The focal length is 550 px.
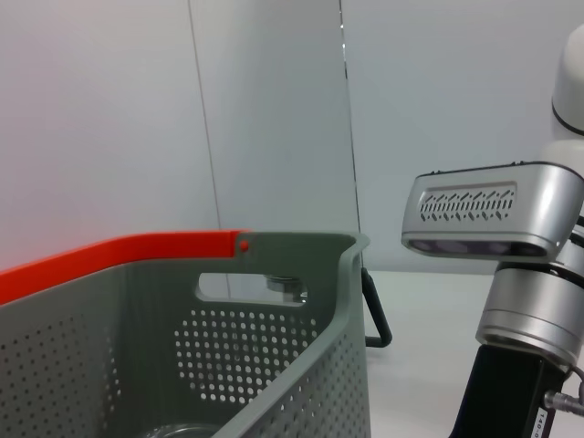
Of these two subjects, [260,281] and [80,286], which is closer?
[80,286]

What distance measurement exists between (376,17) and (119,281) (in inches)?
25.26

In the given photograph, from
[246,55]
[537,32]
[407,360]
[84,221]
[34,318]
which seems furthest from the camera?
[537,32]

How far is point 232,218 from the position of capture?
685 millimetres

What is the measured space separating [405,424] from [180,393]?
0.679 feet

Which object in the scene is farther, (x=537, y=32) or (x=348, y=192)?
(x=348, y=192)

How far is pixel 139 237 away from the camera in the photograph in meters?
0.508

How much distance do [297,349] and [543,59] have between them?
62.4 cm

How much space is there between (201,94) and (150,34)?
0.092 metres

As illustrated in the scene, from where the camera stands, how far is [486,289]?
0.819m

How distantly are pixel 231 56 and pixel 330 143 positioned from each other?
0.282 meters

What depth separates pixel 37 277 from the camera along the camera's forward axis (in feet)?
1.439

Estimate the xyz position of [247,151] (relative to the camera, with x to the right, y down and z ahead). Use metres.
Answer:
(-0.049, -0.093, 0.716)

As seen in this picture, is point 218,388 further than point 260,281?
No

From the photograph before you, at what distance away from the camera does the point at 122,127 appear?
537 millimetres

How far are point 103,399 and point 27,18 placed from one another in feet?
1.064

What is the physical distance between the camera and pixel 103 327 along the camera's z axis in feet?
1.602

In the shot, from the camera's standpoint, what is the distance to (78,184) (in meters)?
0.493

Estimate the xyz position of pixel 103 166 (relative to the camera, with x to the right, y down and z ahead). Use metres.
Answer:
(-0.168, -0.052, 0.516)

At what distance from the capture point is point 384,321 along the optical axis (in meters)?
0.619

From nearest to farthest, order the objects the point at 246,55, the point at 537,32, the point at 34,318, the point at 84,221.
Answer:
the point at 34,318 → the point at 84,221 → the point at 246,55 → the point at 537,32

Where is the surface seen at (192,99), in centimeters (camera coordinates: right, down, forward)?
(-10.4, -13.8, 62.5)

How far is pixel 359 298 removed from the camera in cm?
37.8
